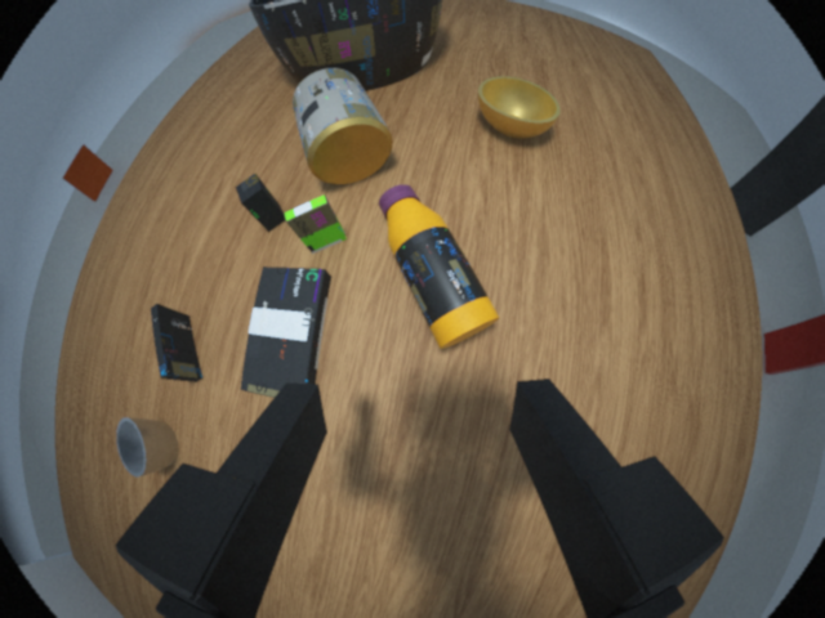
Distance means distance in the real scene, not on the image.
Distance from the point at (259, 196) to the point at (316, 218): 6.1 cm
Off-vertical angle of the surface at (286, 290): 90°
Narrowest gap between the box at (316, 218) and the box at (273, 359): 1.9 cm
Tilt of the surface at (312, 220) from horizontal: 90°
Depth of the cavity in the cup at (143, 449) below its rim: 4.0 cm
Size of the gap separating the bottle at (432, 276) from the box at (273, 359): 5.1 cm
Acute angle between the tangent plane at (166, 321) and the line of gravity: 0°
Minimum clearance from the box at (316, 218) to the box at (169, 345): 14.2 cm
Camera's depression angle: 75°
